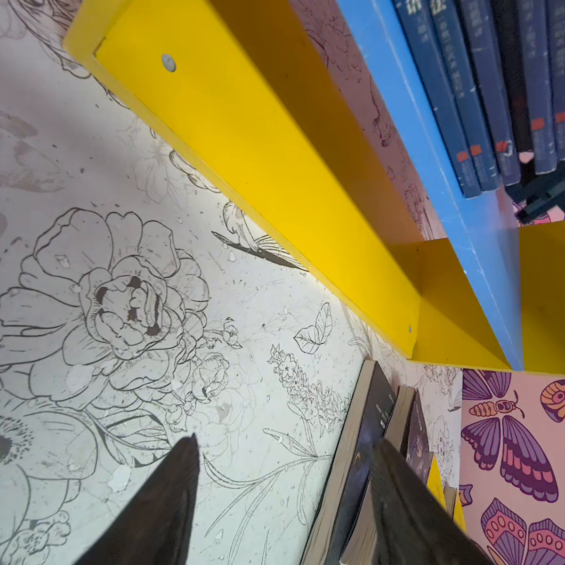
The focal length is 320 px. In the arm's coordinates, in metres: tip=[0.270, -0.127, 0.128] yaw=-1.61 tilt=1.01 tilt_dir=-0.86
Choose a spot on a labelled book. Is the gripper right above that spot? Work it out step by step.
Labelled book: at (440, 89)
Where the gripper would land: (110, 401)
Offset right in the picture ≈ 0.075 m
Offset up in the picture ≈ 0.139 m
Picture right, in the arm's axes = (cos(yaw), sin(yaw)) = (cos(-1.61), sin(-1.61)) = (-0.039, -0.999)
Picture up, in the arm's axes = (-sin(yaw), cos(yaw)) = (0.999, -0.039)
Move = offset right × picture right + offset up × picture up = 0.075 × (-0.039, -0.999) + 0.139 × (0.999, -0.039) = (0.136, -0.080) m
Goal = tip + move = (0.270, -0.127) + (0.136, -0.080) = (0.406, -0.207) m
Length of the move = √(0.136² + (-0.080)²) = 0.158 m
Lined up (within 0.02 m)? 0.158 ≥ 0.02, so no
